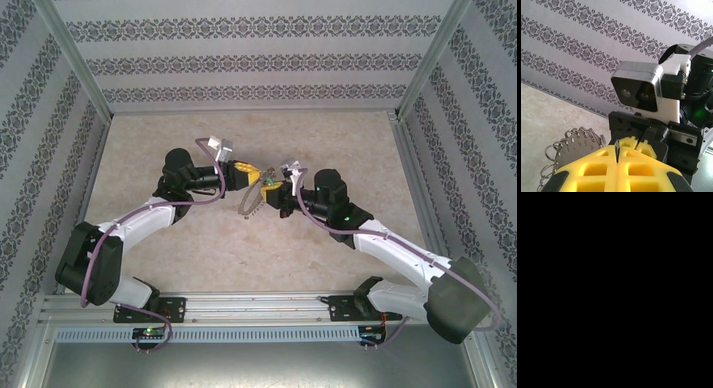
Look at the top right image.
### Can you tell me whether the point at [657, 164] or the green light at [712, 71] is closer to the camera?
the point at [657, 164]

### From where the camera sits, does the point at [698, 58] lie nearer than the point at [640, 84]?
nope

### between the point at [524, 16] and the point at [658, 122] which is further from camera
the point at [524, 16]

### What's the range from the camera to the point at [623, 119]? A rough figure will do. Say it as you would aloud.
one hundred seventy-six millimetres

### I want to know how far the point at [579, 97] is from the camera. A rough figure will do. Say it as you would aloud.
seven hundred fifty millimetres

### I'd like to know the distance between the point at [640, 84] and the green light at [712, 71]. A rough figure will do. Say it as you would aloud.
one hundred fifteen millimetres

